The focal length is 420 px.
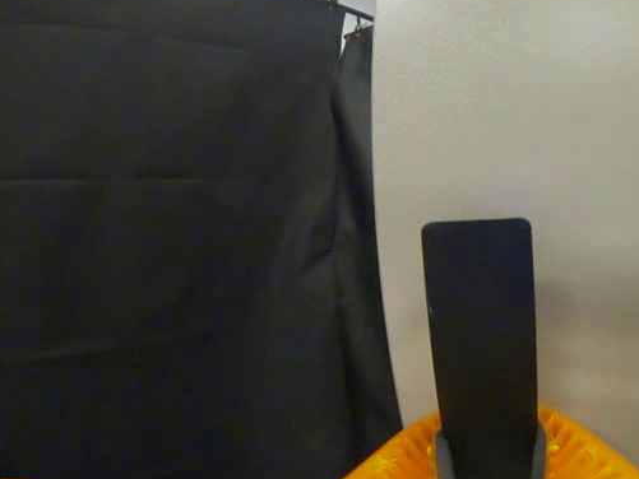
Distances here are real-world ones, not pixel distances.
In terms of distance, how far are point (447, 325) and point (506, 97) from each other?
0.367 ft

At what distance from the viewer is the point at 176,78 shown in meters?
0.80

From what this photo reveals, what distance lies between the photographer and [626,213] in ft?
0.41

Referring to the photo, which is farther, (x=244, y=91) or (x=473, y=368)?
(x=244, y=91)

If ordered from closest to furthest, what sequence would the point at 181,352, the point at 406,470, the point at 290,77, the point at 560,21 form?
1. the point at 406,470
2. the point at 560,21
3. the point at 181,352
4. the point at 290,77

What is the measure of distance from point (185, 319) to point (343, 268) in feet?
1.27

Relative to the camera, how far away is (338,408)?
0.96 m

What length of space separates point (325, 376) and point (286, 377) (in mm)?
106

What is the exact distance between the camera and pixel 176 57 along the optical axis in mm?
797

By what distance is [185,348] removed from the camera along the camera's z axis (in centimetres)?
81.8

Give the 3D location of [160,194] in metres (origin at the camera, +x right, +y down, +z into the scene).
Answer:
(-0.340, -0.096, 0.805)

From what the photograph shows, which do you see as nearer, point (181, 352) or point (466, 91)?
point (466, 91)

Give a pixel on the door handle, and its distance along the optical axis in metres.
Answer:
(478, 357), 0.111 metres

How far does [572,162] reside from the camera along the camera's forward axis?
13.6 cm

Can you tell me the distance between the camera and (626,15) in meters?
0.11

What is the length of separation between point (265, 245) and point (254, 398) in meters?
0.39

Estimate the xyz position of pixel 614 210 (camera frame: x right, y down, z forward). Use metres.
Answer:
(0.113, -0.013, 0.128)

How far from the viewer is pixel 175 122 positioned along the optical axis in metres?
0.81
